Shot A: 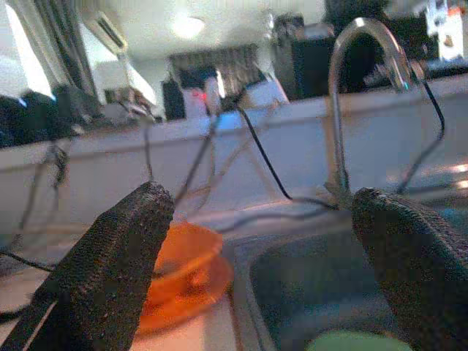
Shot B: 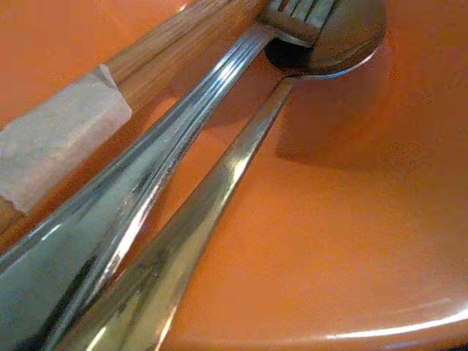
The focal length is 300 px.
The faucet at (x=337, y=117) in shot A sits 547 millimetres from the camera.
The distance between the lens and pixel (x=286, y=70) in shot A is 715 millimetres.
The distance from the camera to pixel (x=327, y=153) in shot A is 602 millimetres.
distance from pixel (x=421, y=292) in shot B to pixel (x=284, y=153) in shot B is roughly 66 millimetres
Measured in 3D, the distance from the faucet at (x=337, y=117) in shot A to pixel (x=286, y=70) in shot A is 234 millimetres.
